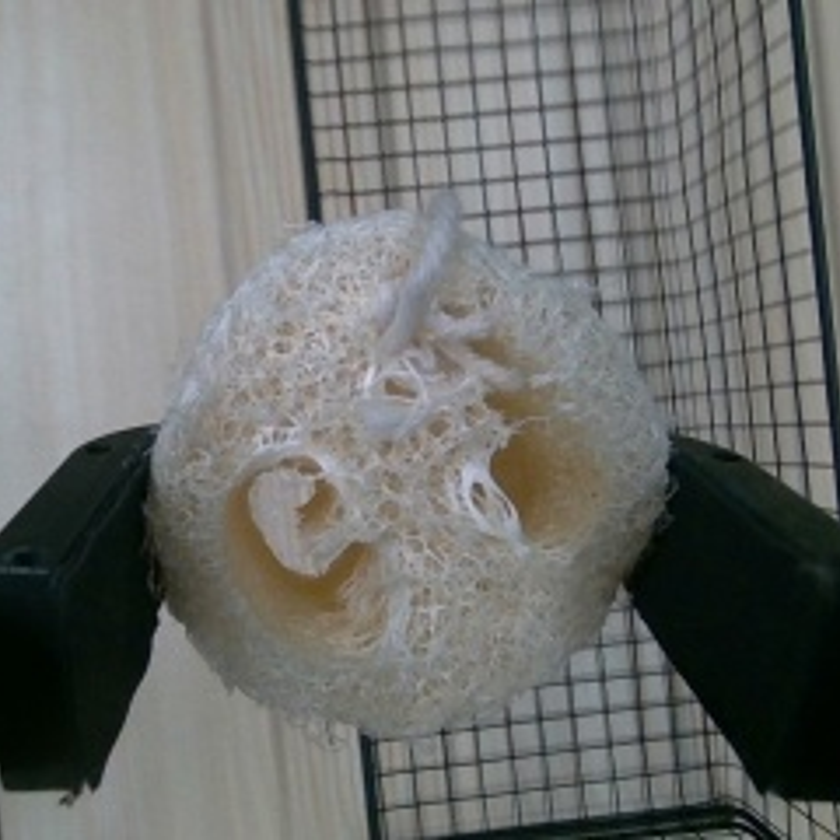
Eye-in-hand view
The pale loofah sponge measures 0.05 meters across.
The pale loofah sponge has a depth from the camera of 0.07 meters.
